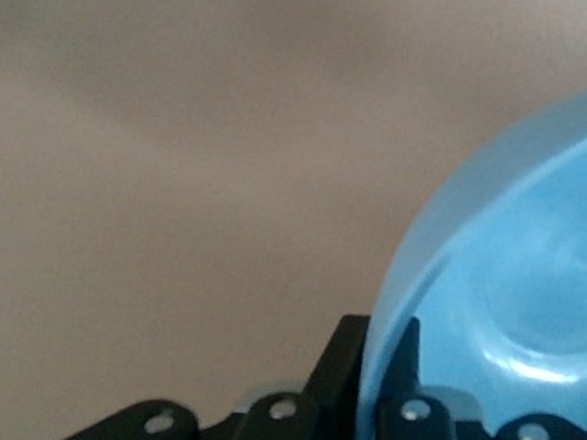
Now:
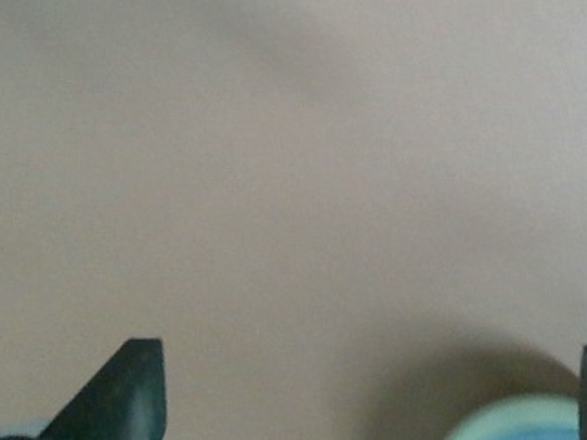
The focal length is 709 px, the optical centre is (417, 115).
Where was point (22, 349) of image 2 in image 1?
out of view
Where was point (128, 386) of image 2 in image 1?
on the gripper
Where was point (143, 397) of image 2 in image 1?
on the gripper
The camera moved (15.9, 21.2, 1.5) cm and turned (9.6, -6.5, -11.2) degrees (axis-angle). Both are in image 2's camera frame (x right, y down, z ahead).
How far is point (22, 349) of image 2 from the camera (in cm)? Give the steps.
Match in image 1: out of view, so can't triangulate
Depth ≈ 38.1 cm
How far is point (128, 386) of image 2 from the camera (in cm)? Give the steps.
Match in image 1: it moves with the camera, so can't triangulate
Depth ≈ 13.3 cm
